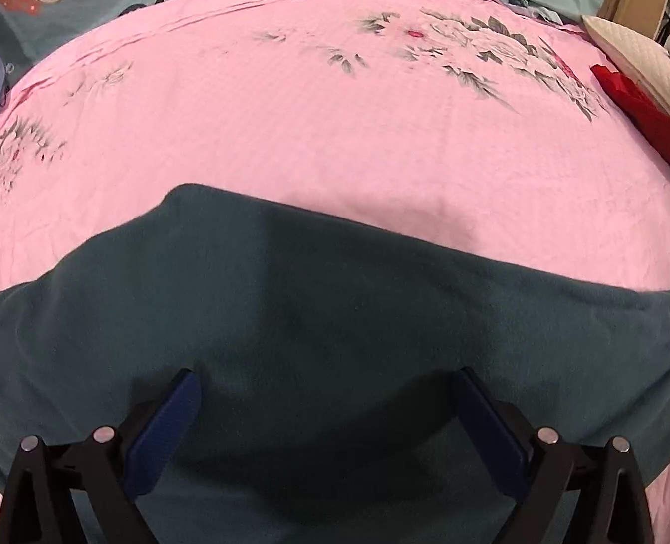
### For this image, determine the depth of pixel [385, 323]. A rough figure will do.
I'd estimate 5 in.

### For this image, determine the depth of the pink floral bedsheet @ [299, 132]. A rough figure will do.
I'd estimate 7 in.

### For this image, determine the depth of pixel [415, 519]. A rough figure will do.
I'd estimate 4 in.

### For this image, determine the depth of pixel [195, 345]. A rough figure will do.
I'd estimate 4 in.

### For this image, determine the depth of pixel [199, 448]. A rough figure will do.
I'd estimate 4 in.

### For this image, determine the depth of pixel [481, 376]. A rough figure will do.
I'd estimate 4 in.

